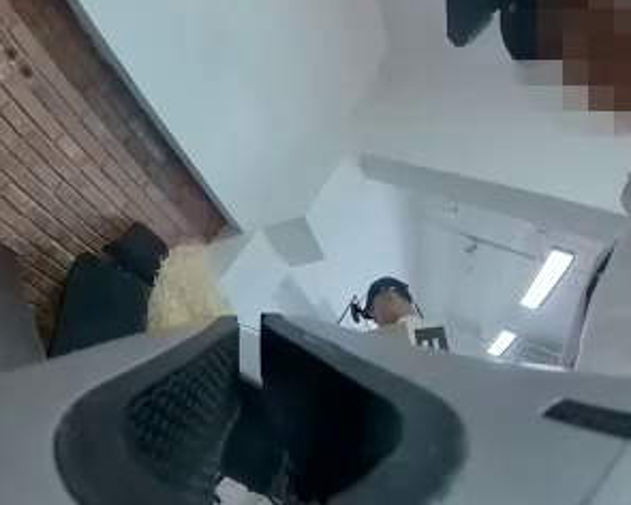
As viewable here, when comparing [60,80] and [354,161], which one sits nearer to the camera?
[60,80]

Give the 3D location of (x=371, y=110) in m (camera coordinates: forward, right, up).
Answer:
(1.854, 0.366, 0.844)

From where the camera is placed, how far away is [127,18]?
668 mm

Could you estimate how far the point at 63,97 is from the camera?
71.9cm

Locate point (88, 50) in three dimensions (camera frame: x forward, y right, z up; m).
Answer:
(0.710, -0.703, 0.612)

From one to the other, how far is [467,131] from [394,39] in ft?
3.083

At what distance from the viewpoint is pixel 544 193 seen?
1.376 m

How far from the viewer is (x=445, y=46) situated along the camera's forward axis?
6.086 ft

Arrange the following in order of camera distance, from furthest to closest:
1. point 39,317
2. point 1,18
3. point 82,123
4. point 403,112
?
point 403,112, point 39,317, point 82,123, point 1,18

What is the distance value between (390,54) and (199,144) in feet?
5.742

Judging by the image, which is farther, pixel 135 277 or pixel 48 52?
pixel 135 277

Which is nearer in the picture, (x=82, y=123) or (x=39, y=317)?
(x=82, y=123)

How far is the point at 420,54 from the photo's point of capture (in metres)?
1.995

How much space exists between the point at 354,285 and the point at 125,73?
2.582 m

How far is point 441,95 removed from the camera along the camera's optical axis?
1804mm

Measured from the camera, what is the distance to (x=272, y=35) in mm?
1167

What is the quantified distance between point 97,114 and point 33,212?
40.1cm

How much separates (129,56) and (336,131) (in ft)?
4.026

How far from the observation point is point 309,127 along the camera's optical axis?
5.306 ft

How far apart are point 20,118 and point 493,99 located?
89.32 inches

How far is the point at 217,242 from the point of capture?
155.1cm

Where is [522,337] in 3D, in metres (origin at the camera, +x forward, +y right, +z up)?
(5.133, 3.343, -1.473)

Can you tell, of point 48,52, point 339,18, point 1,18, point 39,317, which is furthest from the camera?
point 339,18
